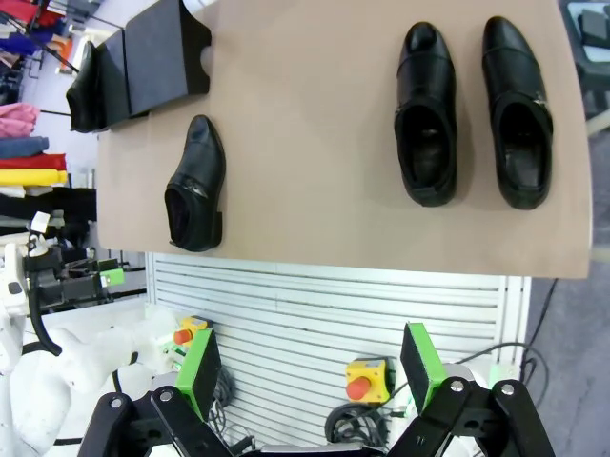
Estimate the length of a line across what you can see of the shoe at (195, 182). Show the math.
Real size ≈ 10.3 cm
Edge pixels: (168, 181), (222, 184)
Size in pixels = sqrt((222 - 168)^2 + (184 - 181)^2) = 54 px
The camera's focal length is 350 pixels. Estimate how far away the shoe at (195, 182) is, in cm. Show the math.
Distance from the camera = focal length * real size / size in pixels = 350 * 10.3 / 54 = 66.8 cm
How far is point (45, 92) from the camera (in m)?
3.558
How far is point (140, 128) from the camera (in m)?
0.810
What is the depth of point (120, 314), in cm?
113.9
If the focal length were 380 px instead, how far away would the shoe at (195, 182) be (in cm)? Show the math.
Distance from the camera = focal length * real size / size in pixels = 380 * 10.3 / 54 = 72.5 cm
